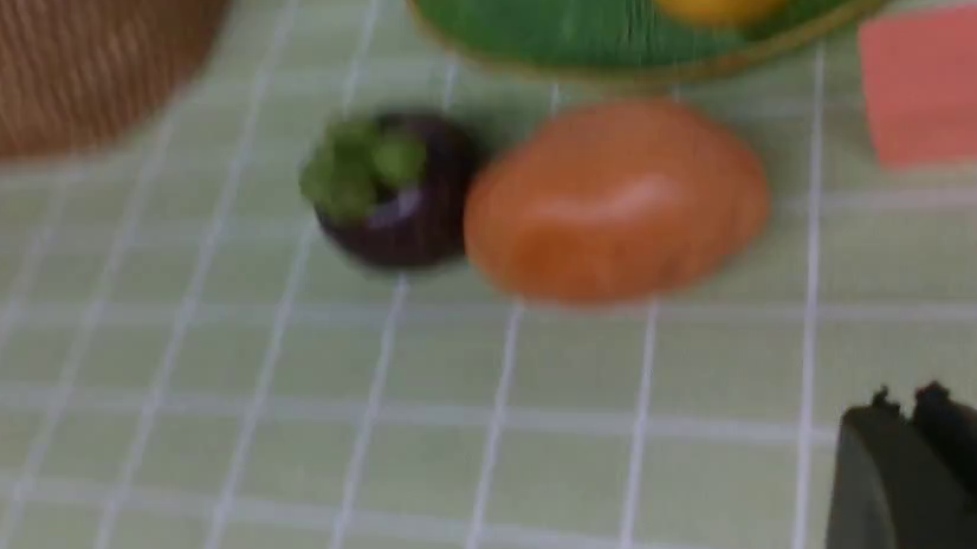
1. From the camera's perspective, is 'to the left of the mangosteen at column 398, row 157' a wrong description of where the potato at column 613, row 211 is?
yes
2. On a mirror-reversed display of this view, which side of the red cube at column 929, row 49 would the mangosteen at column 398, row 157 show up on, right or left?
right
3. If the gripper were lined up over the potato at column 613, row 211 but meant to reach the red cube at column 929, row 49, which way should it shift in the image, right or left?
right
4. If your eyes travel down the frame, which of the mangosteen at column 398, row 157 or the red cube at column 929, row 49 is the final one they meet?
the mangosteen
5. A scan reads the image's pixels row by row starting from the top. Which does it reach first, the potato at column 613, row 211 or the red cube at column 929, row 49?
the red cube
